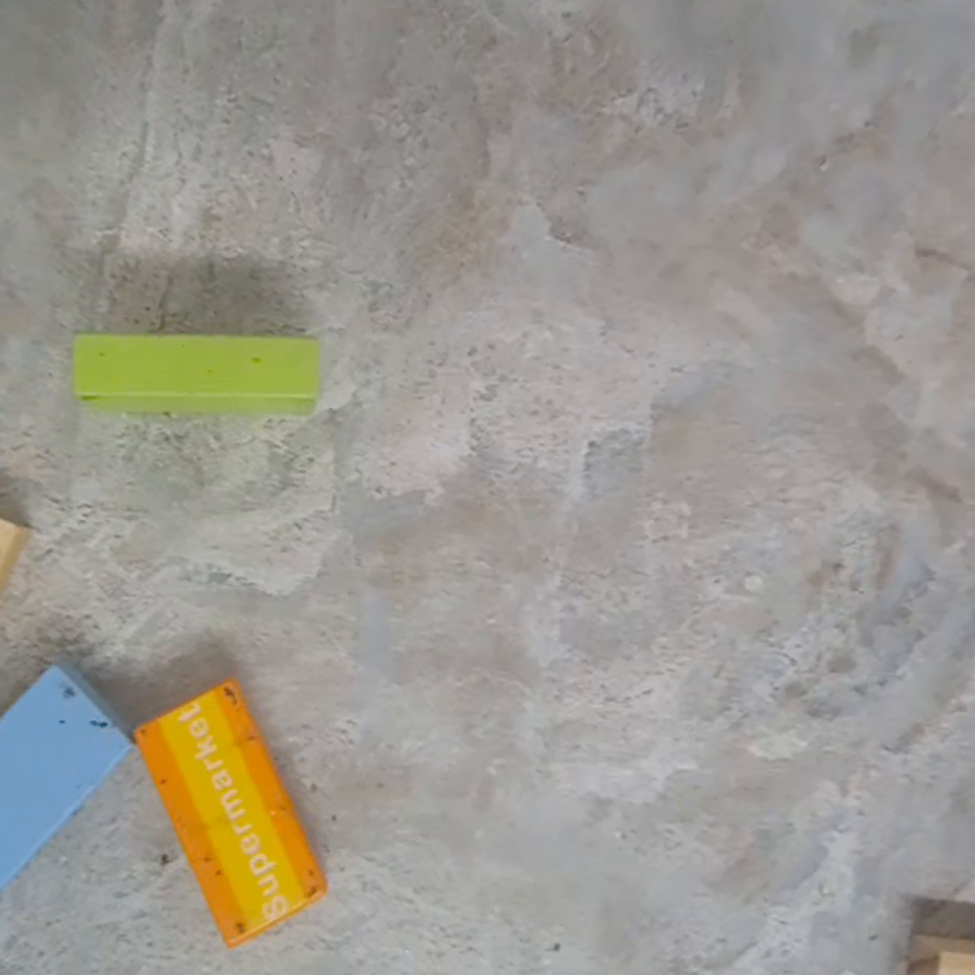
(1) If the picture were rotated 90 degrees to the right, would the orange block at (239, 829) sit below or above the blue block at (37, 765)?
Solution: below
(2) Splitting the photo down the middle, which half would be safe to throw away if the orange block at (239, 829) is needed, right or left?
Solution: right
